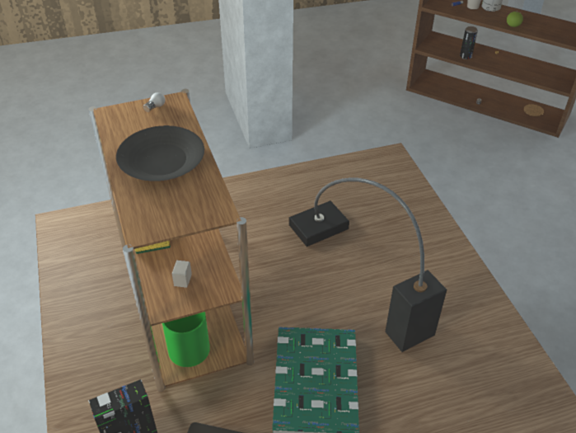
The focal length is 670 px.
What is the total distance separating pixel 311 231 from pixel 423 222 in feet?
0.950

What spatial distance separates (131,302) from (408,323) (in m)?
0.607

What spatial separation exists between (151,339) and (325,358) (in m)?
0.360

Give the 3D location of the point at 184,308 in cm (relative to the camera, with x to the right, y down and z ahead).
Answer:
(-18.7, 16.6, 122.0)

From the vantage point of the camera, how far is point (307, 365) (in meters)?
1.343

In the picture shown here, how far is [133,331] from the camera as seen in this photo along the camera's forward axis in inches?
56.39

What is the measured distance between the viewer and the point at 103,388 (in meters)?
1.333

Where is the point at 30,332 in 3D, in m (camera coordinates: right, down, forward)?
(-0.834, 0.376, 2.163)

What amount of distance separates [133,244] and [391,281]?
2.251 ft

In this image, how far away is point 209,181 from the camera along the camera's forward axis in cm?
116.6

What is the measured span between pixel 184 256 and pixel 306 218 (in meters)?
0.413

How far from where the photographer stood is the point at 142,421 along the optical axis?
3.792 ft

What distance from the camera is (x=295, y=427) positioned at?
1.247 m

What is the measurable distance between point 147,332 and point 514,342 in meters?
0.763

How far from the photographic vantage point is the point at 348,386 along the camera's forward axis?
1.310 meters

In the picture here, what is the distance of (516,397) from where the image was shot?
4.353 ft

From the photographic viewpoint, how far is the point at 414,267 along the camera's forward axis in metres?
1.568

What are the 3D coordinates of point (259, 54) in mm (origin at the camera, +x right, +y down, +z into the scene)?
(-109, -612, 2550)
